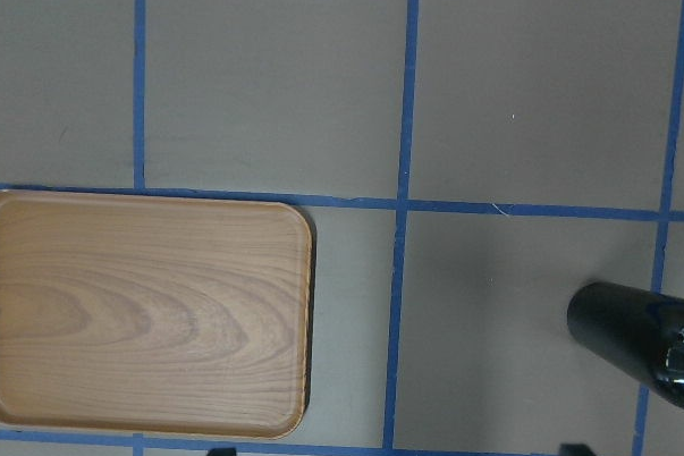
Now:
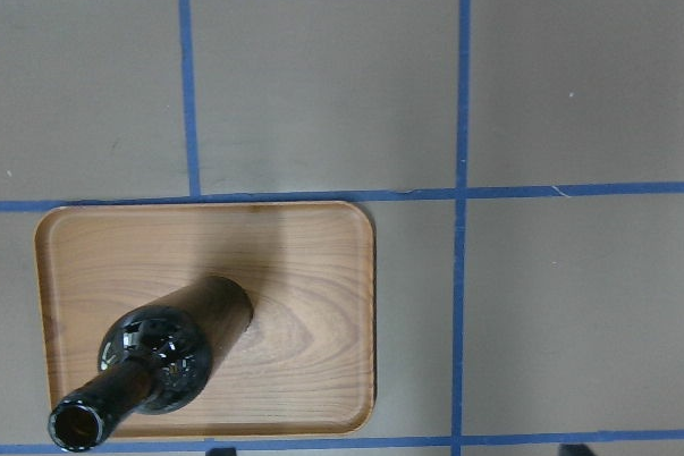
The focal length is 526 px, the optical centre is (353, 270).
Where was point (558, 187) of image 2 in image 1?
[498, 205]
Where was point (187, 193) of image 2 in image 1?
[132, 185]
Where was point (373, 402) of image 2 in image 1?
[304, 407]
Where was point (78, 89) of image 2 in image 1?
[32, 76]
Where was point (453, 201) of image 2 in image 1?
[394, 211]
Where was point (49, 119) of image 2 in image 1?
[1, 104]
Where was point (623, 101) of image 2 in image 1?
[566, 124]
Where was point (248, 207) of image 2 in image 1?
[192, 202]
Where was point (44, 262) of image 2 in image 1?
out of view
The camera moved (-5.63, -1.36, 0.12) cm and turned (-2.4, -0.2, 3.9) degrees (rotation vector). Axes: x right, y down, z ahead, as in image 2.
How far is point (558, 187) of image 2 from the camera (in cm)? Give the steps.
Same point in image 1: (498, 205)
Lens distortion: small
Without the rotation = (498, 205) rotated by (2.4, 0.2, -3.9) degrees = (495, 173)
Parallax in x = 495 - 558 = -63 px
Pixels from centre = 495 - 353 = 142 px
Depth = (focal length * move right - pixels from centre * move ahead) / parallax = (526 * (-5.63) - 142 * 0.12) / (-63) = (-2961.38 - 17.04) / (-63) = -2978.42 / (-63) = 47.3 cm
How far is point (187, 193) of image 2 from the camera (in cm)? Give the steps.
Same point in image 1: (132, 185)
Lens distortion: small
Without the rotation = (132, 185) rotated by (2.4, 0.2, -3.9) degrees = (127, 178)
Parallax in x = 127 - 187 = -60 px
Pixels from centre = 127 - 353 = -226 px
Depth = (focal length * move right - pixels from centre * move ahead) / parallax = (526 * (-5.63) - (-226) * 0.12) / (-60) = (-2961.38 - (-27.12)) / (-60) = -2934.26 / (-60) = 48.9 cm
